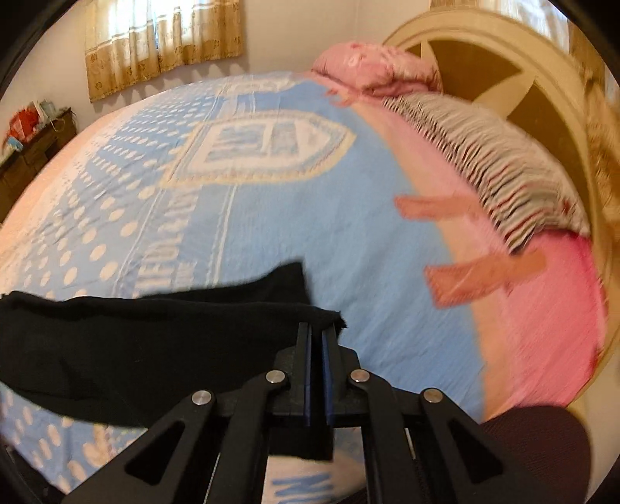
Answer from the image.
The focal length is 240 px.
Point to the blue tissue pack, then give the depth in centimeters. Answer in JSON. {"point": null, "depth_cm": null}
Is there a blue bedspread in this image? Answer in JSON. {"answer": true}
